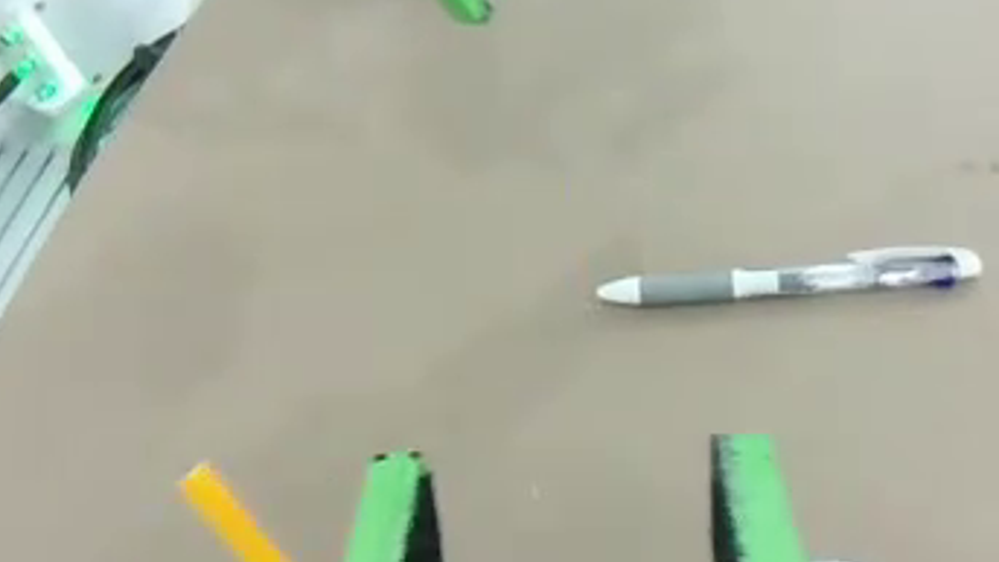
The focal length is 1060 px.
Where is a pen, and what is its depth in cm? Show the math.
Location: (886, 269)
Opposite edges: (597, 289), (981, 263)
Apparent size = √((981 − 597)² + (289 − 263)²) = 385 px
Physical size ≈ 14.1 cm
Distance from the camera = focal length × physical size ÷ apparent size = 1060 × 14.1 ÷ 385 = 38.8 cm
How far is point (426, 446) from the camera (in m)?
0.367
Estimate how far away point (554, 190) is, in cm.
42.7
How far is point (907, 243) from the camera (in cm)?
38.2
